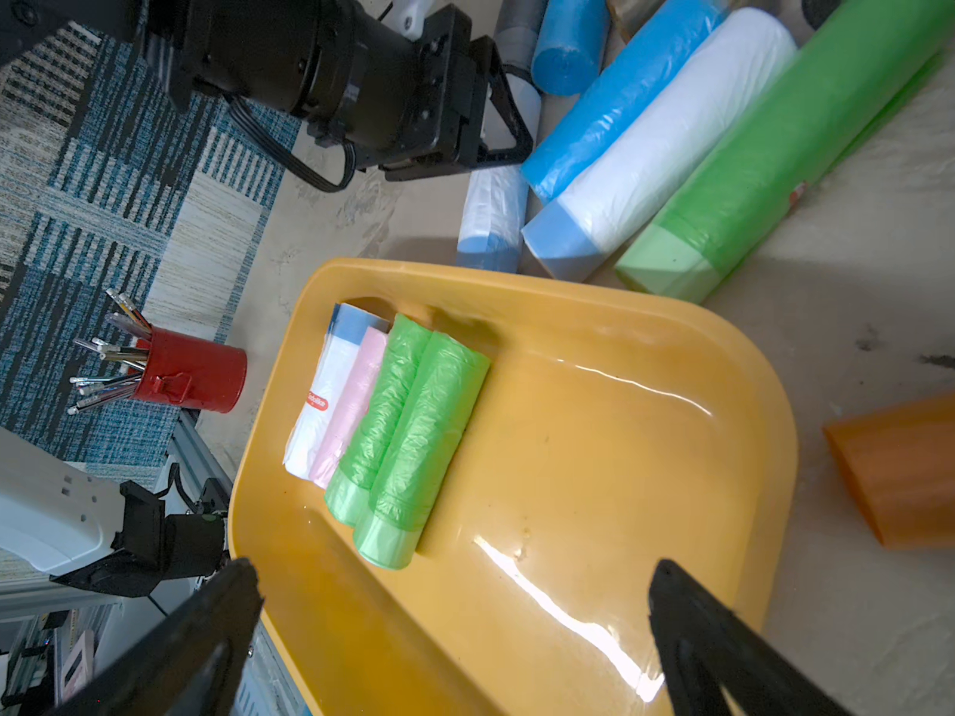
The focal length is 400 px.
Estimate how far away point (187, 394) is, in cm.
52.7
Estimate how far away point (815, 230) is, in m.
0.192
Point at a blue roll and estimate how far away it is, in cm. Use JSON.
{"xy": [569, 36], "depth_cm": 27.6}
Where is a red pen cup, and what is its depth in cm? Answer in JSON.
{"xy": [194, 369], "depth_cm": 52.9}
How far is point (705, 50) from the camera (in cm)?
20.5
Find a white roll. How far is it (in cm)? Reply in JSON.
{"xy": [624, 187], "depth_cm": 22.1}
